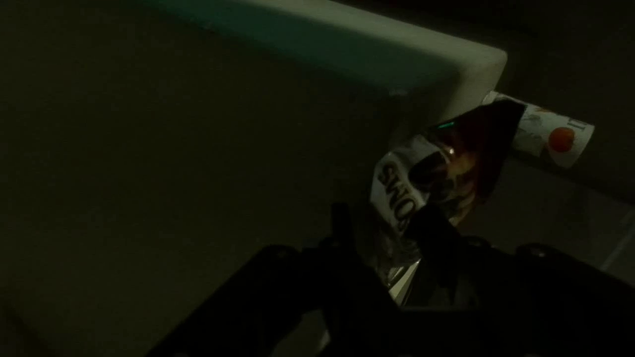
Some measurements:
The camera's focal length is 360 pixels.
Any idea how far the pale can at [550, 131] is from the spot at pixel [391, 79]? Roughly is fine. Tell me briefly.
Somewhere around 23 cm.
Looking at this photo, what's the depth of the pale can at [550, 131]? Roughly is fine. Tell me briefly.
Roughly 31 cm.
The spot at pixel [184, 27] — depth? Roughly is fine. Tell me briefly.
Roughly 18 cm.
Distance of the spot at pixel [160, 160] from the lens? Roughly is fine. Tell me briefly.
I'd estimate 23 cm.
